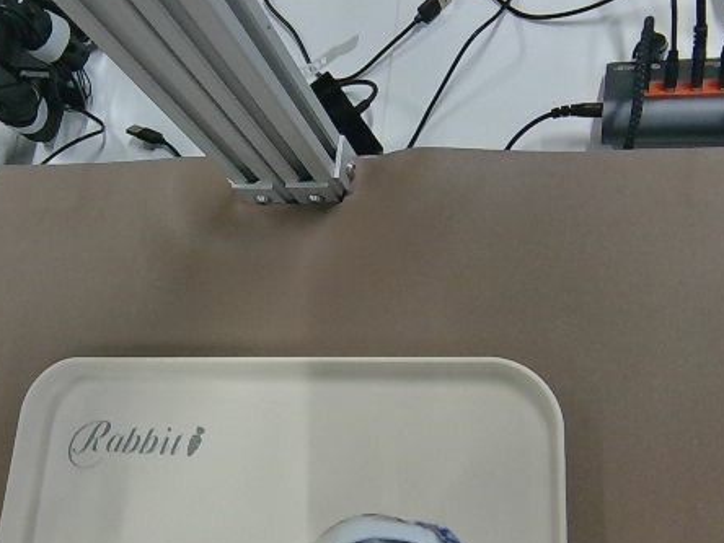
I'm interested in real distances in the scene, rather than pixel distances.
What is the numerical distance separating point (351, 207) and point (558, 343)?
0.449ft

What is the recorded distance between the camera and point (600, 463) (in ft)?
1.164

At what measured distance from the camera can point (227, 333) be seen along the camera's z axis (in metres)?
0.429

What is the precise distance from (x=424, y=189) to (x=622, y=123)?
150 millimetres

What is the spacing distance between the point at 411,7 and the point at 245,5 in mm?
318

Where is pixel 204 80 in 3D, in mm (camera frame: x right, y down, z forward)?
(-68, -83, 326)

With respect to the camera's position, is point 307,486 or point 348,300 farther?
point 348,300

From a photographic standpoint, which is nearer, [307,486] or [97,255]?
[307,486]

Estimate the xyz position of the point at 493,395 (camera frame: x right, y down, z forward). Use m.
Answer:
(0.065, 0.062, 0.377)

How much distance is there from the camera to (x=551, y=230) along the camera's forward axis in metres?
0.398

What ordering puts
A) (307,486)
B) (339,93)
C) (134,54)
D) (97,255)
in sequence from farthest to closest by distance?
(339,93), (97,255), (307,486), (134,54)

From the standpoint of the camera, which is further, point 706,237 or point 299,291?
point 299,291

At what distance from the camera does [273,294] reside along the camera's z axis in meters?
0.429

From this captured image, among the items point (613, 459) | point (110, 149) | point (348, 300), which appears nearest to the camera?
point (613, 459)

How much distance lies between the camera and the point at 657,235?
38.3 centimetres

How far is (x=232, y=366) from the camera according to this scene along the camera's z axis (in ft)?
1.376

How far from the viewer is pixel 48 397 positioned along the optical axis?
44.2 cm

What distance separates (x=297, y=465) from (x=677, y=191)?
238mm

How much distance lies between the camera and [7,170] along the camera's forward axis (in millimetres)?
517

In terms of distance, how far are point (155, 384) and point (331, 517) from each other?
0.131 meters

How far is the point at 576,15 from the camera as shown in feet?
1.810

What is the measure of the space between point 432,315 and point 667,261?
0.117m

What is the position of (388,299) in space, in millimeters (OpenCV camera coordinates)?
(14, 15, 409)
